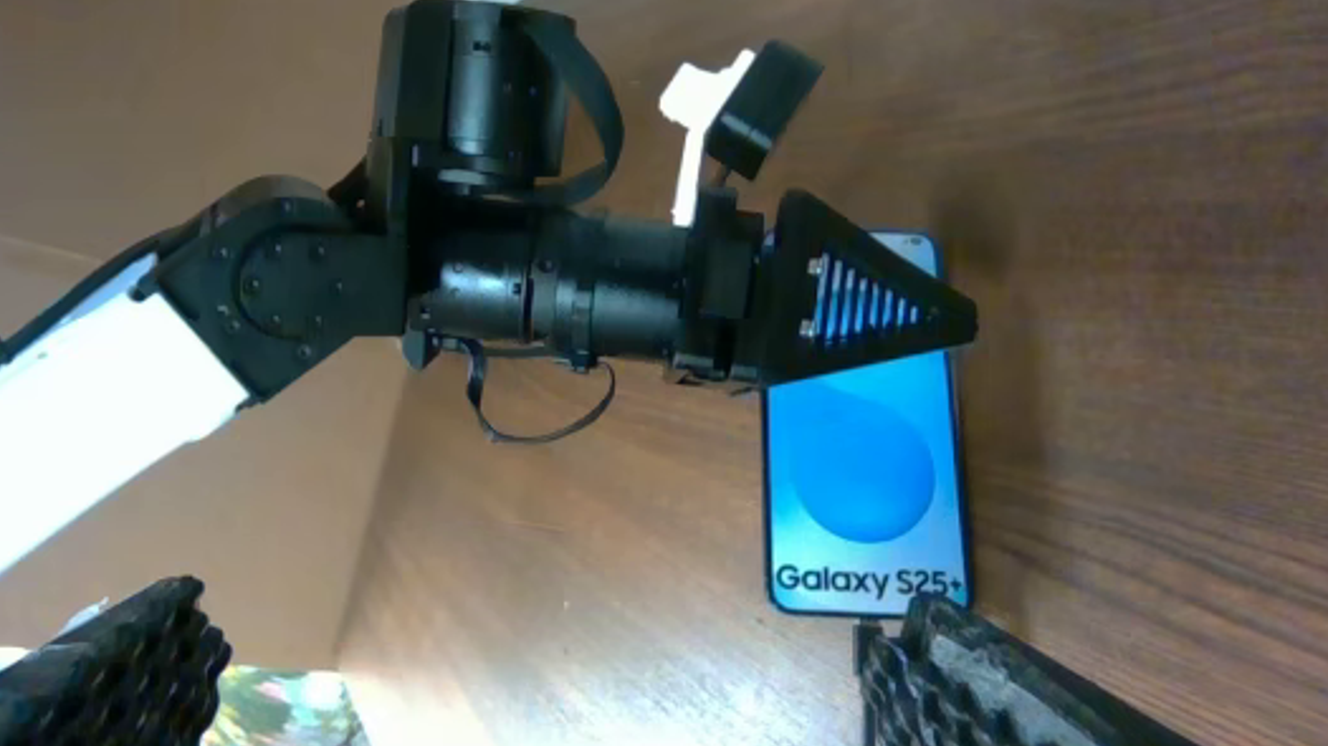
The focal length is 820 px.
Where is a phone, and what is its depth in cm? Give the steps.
Pixel: (858, 426)
Opposite edges: (765, 496), (959, 480)
Size in the image = √((959 − 765)² + (496 − 480)²) = 195 px
True size ≈ 7.2 cm
Distance from the camera = focal length × true size ÷ size in the image = 820 × 7.2 ÷ 195 = 30.3 cm
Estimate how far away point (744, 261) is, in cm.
26.9
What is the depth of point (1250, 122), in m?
0.26
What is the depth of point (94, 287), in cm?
28.2
